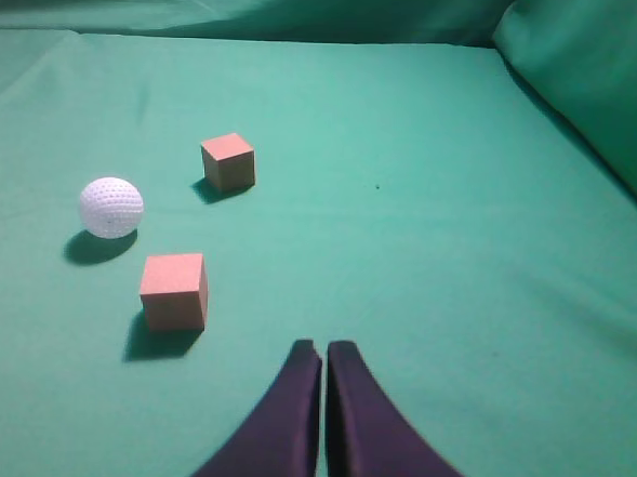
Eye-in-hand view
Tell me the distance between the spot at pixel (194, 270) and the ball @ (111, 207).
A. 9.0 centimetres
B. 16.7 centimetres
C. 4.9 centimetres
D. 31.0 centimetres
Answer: A
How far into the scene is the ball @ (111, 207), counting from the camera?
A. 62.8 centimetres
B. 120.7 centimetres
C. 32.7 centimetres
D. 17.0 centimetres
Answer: C
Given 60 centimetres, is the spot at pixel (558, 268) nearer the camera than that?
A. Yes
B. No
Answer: A
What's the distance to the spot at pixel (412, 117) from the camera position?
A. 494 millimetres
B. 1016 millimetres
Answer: A
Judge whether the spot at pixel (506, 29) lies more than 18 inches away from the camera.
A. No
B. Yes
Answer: B
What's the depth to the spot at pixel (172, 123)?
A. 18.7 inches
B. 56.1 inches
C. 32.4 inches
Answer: A
